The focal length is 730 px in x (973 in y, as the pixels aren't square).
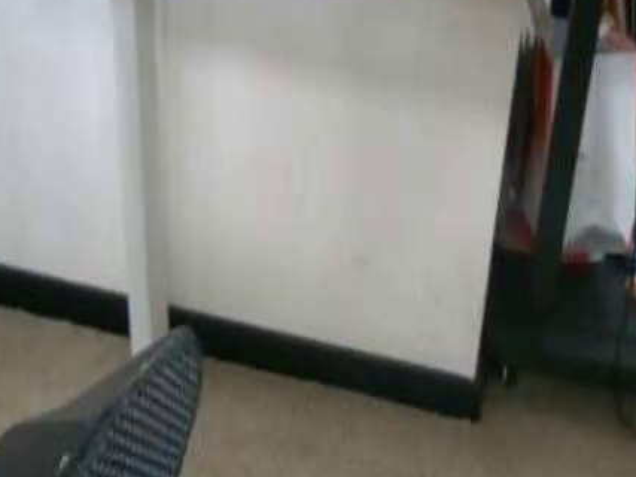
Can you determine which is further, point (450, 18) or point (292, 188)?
point (292, 188)

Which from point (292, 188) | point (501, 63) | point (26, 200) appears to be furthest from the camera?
point (26, 200)

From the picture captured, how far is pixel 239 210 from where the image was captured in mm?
973

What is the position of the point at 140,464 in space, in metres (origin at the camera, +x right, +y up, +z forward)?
(-0.022, -0.022, 0.097)

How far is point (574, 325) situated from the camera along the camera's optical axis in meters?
1.036

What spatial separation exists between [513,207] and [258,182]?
442mm

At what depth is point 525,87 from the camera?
3.587 feet

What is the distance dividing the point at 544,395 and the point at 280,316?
390mm

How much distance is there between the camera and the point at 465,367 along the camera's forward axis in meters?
0.961

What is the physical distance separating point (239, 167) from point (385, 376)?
283mm

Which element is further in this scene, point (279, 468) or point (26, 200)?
point (26, 200)

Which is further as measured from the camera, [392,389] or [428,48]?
[392,389]

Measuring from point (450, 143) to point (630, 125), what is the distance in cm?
35.6

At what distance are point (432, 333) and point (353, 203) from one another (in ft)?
0.554

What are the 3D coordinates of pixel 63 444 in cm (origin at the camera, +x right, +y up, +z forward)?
(-2.8, -1.8, 8.6)

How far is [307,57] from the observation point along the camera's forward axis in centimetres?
88.9

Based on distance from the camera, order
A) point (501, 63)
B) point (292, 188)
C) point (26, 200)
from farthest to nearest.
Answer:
point (26, 200) → point (292, 188) → point (501, 63)

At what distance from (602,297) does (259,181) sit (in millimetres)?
558

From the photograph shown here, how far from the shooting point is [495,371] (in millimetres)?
1058

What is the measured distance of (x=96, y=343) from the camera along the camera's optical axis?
105.2 cm

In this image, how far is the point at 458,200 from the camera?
2.930 ft

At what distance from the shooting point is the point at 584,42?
0.904m

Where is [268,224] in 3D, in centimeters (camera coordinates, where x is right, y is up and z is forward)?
(-5.9, 1.2, 96.8)
